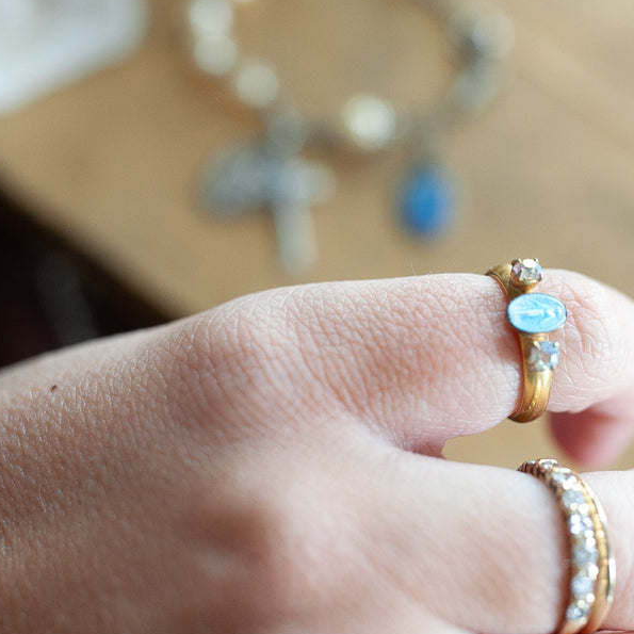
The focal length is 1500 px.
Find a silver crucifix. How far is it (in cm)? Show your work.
Pixel: (273, 190)
Edge pixels: (242, 143), (313, 264)
Apparent span = sqrt((313 - 242)^2 + (264 - 143)^2) = 140 px
Actual span ≈ 2.7 cm
Depth = focal length * actual span / apparent span = 1500 * 2.7 / 140 = 28.9 cm
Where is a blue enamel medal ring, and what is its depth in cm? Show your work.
Pixel: (532, 332)
Edge pixels: (524, 259), (540, 416)
Apparent span = sqrt((540 - 524)^2 + (416 - 259)^2) = 158 px
Actual span ≈ 1.9 cm
Depth = focal length * actual span / apparent span = 1500 * 1.9 / 158 = 18.0 cm
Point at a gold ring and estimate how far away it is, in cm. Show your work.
Pixel: (582, 550)
Edge pixels: (564, 467), (595, 630)
Apparent span = sqrt((595 - 564)^2 + (630 - 467)^2) = 166 px
Actual span ≈ 2.0 cm
Depth = focal length * actual span / apparent span = 1500 * 2.0 / 166 = 18.1 cm
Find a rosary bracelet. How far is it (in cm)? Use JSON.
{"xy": [359, 114], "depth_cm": 30.0}
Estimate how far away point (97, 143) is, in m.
0.29
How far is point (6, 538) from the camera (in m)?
0.18
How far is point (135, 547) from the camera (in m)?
0.18
